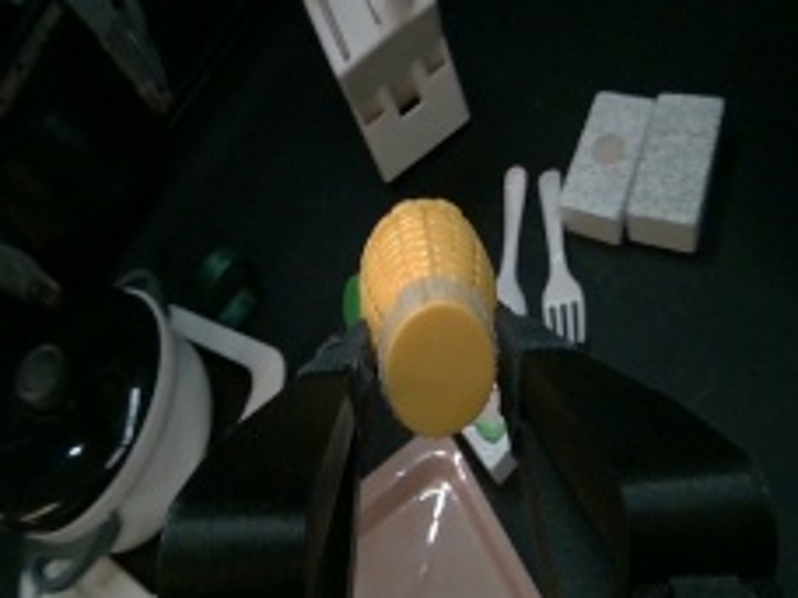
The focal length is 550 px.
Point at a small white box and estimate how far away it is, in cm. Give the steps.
Pixel: (600, 176)
Endpoints: (574, 158), (635, 172)
Apparent span = √((635 − 574)² + (172 − 158)²) = 63 px
Real span ≈ 3.7 cm
Distance = focal length × real span / apparent span = 550 × 3.7 / 63 = 32.3 cm
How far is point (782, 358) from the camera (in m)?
0.262
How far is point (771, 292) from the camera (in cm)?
27.8
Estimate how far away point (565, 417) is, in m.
0.093
